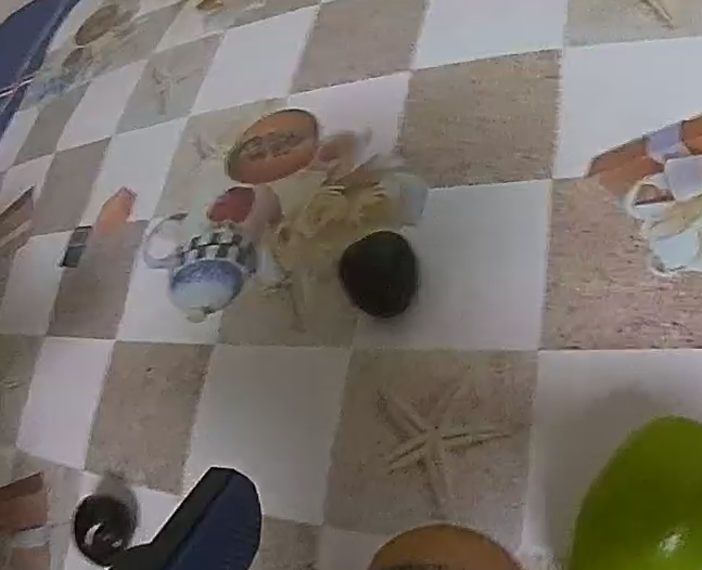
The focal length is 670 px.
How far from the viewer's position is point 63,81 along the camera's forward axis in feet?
1.53

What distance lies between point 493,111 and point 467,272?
68 millimetres

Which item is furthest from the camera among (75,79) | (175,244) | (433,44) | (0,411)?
(75,79)

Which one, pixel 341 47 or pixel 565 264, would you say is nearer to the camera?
pixel 565 264

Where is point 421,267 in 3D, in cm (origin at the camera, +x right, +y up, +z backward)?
(2.4, 0.6, -22.9)

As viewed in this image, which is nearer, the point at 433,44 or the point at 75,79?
the point at 433,44

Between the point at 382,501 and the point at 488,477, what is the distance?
36 mm

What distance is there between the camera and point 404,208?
0.24 m

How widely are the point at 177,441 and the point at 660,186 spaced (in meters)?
0.20

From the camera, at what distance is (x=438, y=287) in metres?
0.22

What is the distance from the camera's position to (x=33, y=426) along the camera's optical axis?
12.21 inches

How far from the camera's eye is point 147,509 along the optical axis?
248 mm

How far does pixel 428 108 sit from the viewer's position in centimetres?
25.9

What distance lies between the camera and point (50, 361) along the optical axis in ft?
1.06

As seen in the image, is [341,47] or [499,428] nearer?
[499,428]

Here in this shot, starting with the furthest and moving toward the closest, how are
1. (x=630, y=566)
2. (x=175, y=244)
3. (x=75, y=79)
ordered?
(x=75, y=79) > (x=175, y=244) > (x=630, y=566)

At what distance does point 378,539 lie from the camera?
19.6 cm

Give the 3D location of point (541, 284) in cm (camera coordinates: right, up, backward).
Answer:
(6.0, 0.0, -20.3)

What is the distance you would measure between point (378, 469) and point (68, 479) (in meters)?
0.16

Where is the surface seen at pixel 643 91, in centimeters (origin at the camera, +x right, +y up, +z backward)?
(10.1, 7.0, -21.2)

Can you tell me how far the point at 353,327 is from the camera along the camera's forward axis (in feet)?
0.77

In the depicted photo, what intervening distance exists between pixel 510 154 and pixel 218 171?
0.473 ft

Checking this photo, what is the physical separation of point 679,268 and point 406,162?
113mm
